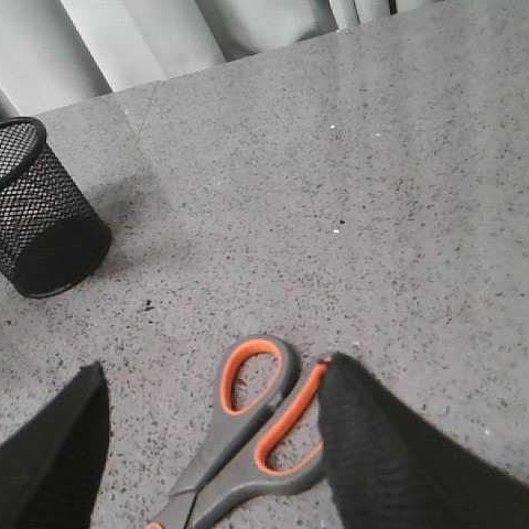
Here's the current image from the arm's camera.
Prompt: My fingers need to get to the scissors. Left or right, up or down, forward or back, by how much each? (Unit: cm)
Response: right by 0.6, down by 10.5, forward by 9.3

